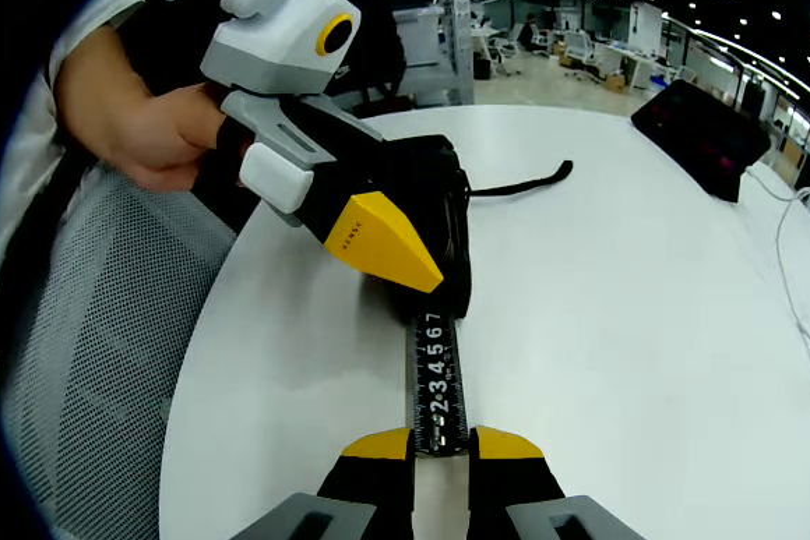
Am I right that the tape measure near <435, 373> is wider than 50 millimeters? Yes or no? No
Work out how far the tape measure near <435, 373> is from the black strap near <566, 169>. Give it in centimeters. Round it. 24 centimeters
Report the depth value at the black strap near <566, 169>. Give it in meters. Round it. 0.26 meters
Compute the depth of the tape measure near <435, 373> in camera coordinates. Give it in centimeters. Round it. 12 centimeters
